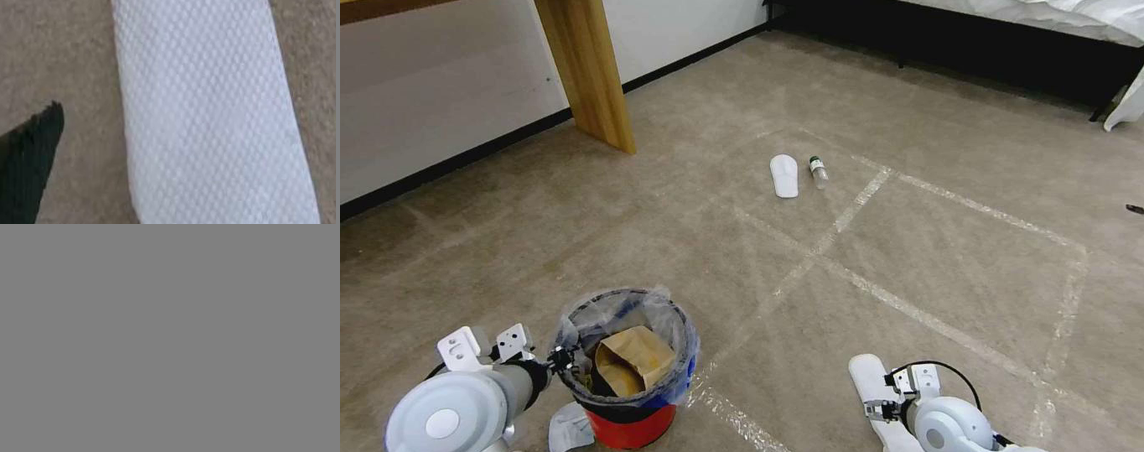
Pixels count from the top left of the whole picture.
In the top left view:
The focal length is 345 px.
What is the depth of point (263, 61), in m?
0.206
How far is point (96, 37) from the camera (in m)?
0.207
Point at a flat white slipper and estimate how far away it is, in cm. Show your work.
Location: (211, 94)
Edges: (123, 110), (288, 90)
Size in the image = √((288 - 123)² + (110 - 90)²) = 166 px
Actual size ≈ 9.8 cm
Distance from the camera = focal length · actual size / size in the image = 345 · 9.8 / 166 = 20.4 cm
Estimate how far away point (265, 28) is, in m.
0.208
